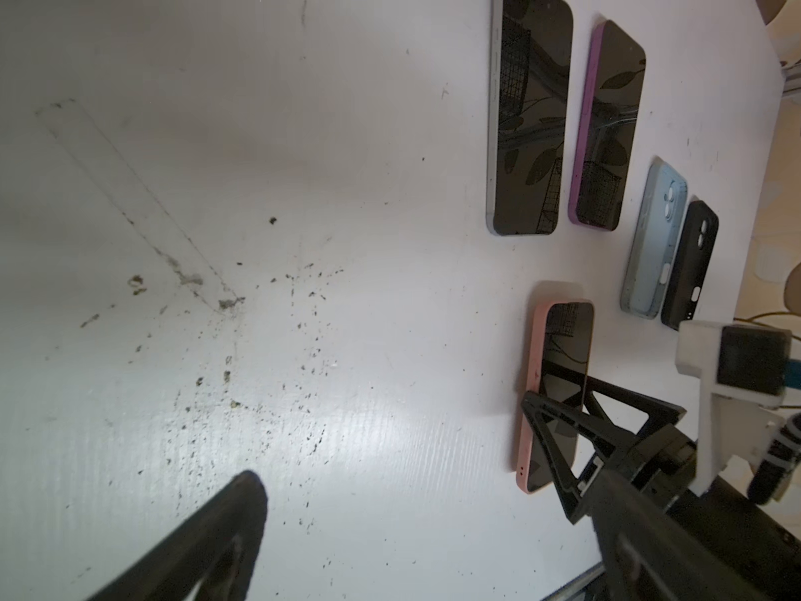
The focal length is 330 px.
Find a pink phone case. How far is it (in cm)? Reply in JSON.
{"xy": [536, 349], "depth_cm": 26.7}
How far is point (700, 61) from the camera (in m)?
0.379
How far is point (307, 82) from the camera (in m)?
0.155
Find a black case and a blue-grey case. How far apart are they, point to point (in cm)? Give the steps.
Black case: pixel (693, 255), depth ~ 43.6 cm
Blue-grey case: pixel (666, 189), depth ~ 37.0 cm
Offset in the image plane ~ 10.1 cm
Depth offset = 43.6 - 37.0 = 6.6 cm
Distance = sqrt(offset in the image plane**2 + depth offset**2) = sqrt(10.1**2 + 6.6**2) = 12.1 cm
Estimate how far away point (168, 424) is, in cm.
14.5
